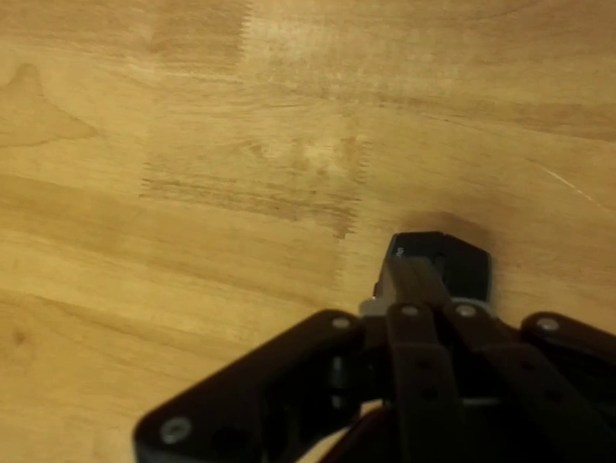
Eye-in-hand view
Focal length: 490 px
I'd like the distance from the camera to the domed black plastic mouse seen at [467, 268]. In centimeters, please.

25.3 centimeters.

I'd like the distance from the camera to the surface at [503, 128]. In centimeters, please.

26.5 centimeters.

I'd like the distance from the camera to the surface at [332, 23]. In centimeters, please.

27.5 centimeters.

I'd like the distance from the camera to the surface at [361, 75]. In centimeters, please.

27.6 centimeters.

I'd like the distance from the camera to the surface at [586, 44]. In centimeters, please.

25.1 centimeters.

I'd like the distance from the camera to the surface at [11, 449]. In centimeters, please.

35.9 centimeters.

